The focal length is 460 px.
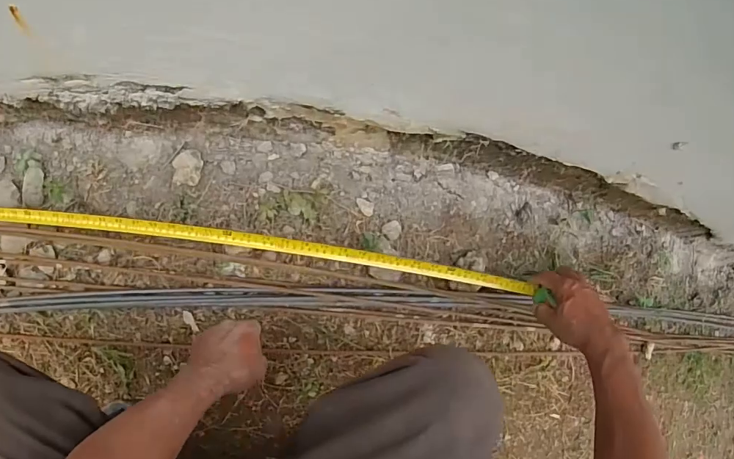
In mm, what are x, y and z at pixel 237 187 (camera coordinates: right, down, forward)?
(-193, -67, 669)

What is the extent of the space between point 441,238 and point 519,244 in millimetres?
163

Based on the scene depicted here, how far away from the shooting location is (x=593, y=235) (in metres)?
0.834

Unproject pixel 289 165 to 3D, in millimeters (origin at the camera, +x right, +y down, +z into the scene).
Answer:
(-116, -99, 687)

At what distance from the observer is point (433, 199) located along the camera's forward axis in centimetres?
74.1

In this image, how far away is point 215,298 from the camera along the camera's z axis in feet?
2.123

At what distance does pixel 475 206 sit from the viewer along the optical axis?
765mm

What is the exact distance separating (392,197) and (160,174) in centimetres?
36.3

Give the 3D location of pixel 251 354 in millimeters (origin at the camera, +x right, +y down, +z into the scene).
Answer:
(-133, 145, 502)

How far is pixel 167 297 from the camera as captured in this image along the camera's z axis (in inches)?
24.80

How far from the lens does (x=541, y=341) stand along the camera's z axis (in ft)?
2.650

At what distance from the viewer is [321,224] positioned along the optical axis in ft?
2.299

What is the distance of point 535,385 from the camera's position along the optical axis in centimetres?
80.8

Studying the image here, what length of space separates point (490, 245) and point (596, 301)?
27.0 centimetres

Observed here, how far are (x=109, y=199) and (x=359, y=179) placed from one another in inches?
15.48

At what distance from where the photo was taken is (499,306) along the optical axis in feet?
2.509
